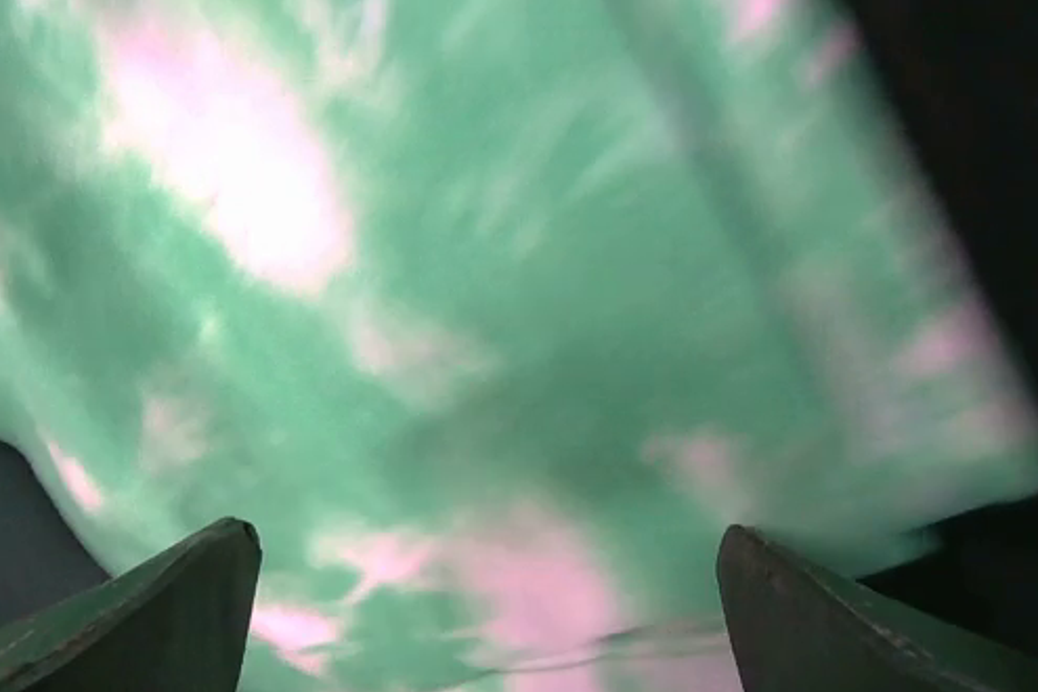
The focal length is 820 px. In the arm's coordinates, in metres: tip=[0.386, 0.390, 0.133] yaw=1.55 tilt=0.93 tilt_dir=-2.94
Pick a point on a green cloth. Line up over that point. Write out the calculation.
Green cloth: pixel (403, 307)
Where the gripper would land: (530, 533)
Offset right in the picture ~ -0.021 m
Offset up in the picture ~ 0.048 m
Picture right, in the arm's axes = (cos(yaw), sin(yaw)) = (cos(1.55), sin(1.55)) = (0.021, 1.000)
Picture up, in the arm's axes = (-sin(yaw), cos(yaw)) = (-1.000, 0.021)
Move = offset right * picture right + offset up * picture up = -0.021 * (0.021, 1.000) + 0.048 * (-1.000, 0.021) = (-0.048, -0.020) m
New position = tip + move = (0.386, 0.390) + (-0.048, -0.020) = (0.338, 0.370) m
Distance to move = sqrt((-0.048)**2 + (-0.020)**2) = 0.052 m
Already lined up (within 0.02 m)? 0.052 >= 0.02, so no
